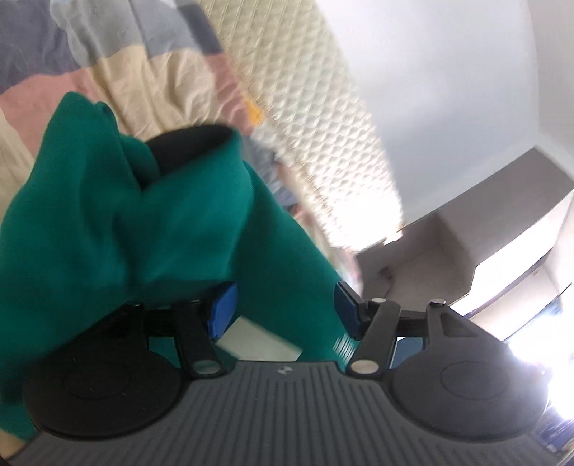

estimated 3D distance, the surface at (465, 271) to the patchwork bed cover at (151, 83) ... 1.75 m
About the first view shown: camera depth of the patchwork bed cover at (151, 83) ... 0.40 m
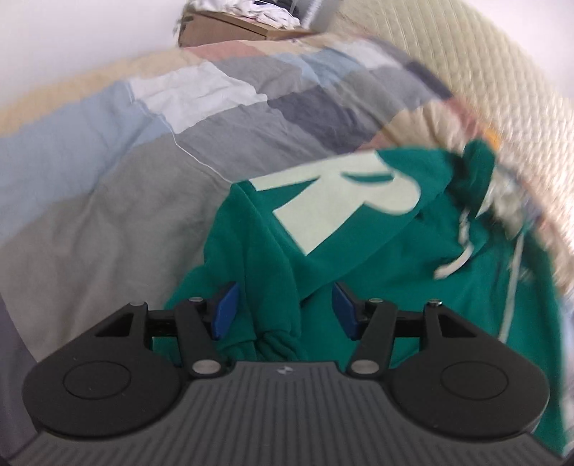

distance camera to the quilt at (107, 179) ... 0.23 m
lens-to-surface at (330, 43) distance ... 0.70 m
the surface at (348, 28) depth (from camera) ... 0.85 m
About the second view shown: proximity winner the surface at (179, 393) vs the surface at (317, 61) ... The surface at (179, 393)
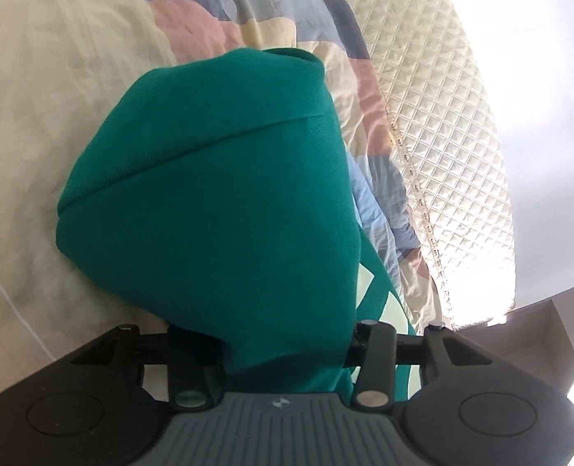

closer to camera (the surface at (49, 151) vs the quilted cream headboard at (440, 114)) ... The surface at (49, 151)
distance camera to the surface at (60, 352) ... 0.09 m
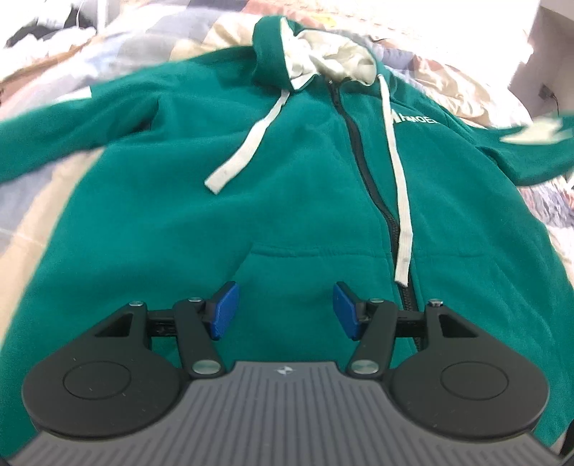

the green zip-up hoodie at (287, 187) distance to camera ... 0.23 m
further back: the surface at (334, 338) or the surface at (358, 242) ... The surface at (358, 242)
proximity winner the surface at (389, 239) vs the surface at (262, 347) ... The surface at (262, 347)
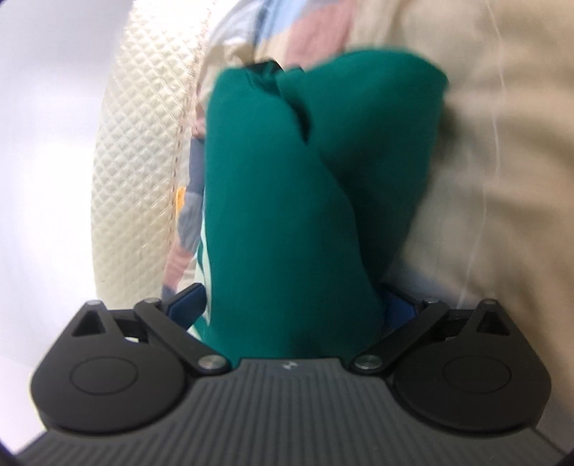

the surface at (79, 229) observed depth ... 0.94 m
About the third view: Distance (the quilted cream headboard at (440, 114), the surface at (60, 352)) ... 1.03 m
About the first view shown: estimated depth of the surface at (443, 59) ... 0.98 m
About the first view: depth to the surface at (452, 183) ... 1.47 m
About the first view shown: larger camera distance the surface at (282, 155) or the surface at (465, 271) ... The surface at (465, 271)
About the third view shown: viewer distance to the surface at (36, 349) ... 0.08 m
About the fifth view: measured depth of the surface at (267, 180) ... 0.10 m
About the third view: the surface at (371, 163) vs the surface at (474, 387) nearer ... The surface at (474, 387)
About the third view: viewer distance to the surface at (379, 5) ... 0.71 m
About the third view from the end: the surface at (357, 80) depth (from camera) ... 0.60 m
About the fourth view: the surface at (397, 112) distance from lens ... 0.39 m
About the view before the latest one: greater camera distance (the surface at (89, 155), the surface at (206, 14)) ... The surface at (206, 14)
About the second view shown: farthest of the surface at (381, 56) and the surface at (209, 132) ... The surface at (381, 56)
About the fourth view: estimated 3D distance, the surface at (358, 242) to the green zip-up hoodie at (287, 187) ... 0.08 m
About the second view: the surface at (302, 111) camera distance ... 0.44 m
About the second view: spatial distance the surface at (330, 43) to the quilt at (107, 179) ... 0.78 m
